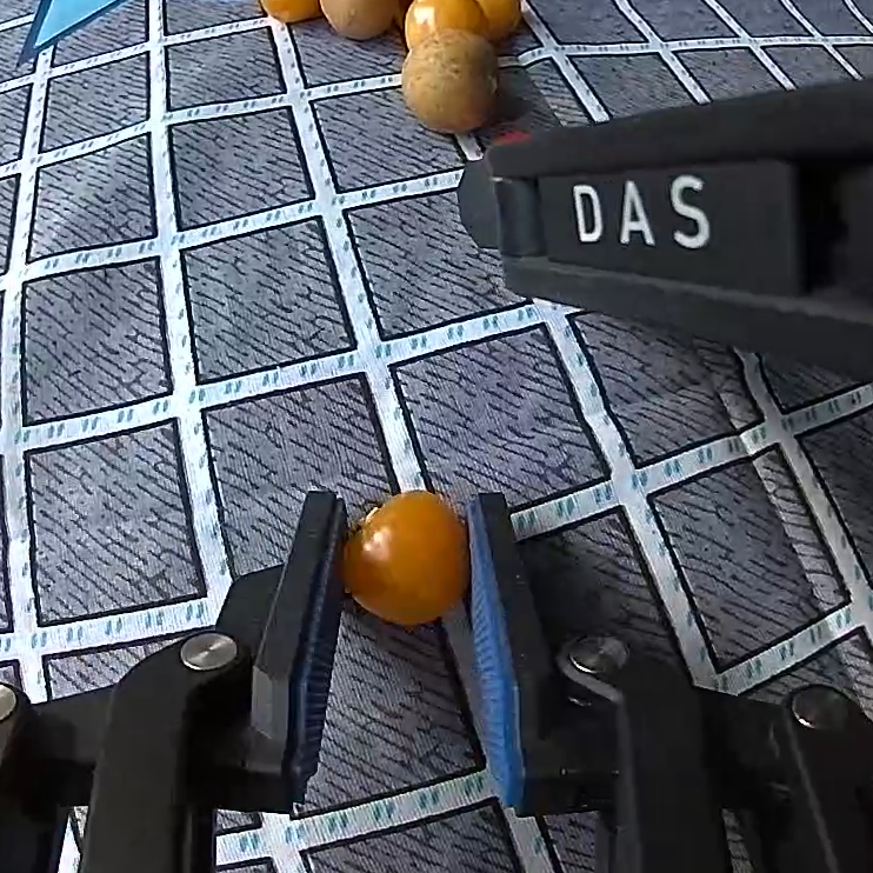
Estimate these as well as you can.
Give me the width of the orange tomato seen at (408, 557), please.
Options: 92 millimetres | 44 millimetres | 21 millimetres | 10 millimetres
21 millimetres
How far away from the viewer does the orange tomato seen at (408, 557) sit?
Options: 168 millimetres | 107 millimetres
107 millimetres
